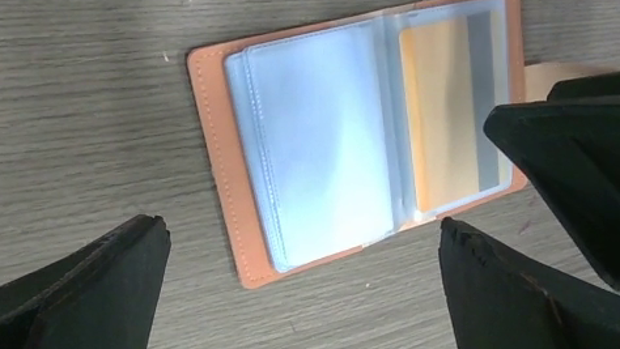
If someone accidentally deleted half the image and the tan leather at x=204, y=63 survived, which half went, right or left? right
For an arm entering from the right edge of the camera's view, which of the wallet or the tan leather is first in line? the wallet
